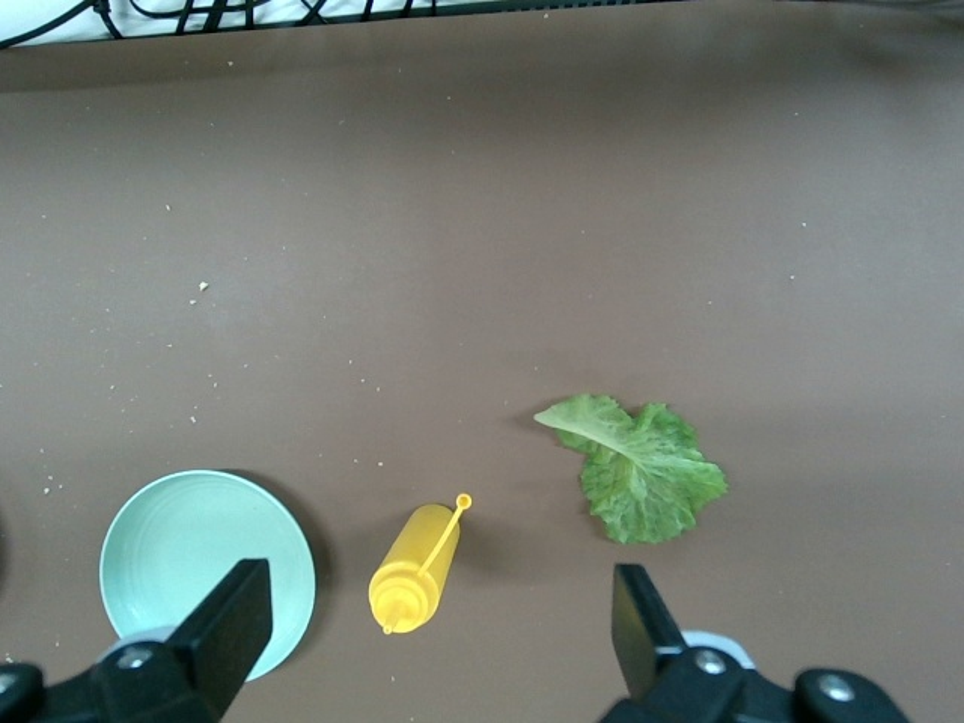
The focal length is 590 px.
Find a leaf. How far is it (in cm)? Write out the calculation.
Pixel: (648, 478)
Endpoints: (599, 396), (680, 532)
Apparent span = √((680 - 599)² + (532 - 396)²) = 158 px
Actual span ≈ 13.8 cm
Depth = focal length × actual span / apparent span = 590 × 13.8 / 158 = 51.5 cm
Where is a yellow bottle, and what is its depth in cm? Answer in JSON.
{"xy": [407, 586], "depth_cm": 37.6}
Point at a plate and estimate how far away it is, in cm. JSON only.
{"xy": [192, 523], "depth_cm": 53.3}
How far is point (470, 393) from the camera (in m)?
0.518
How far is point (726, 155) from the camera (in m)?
0.495
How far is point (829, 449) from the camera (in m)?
0.503
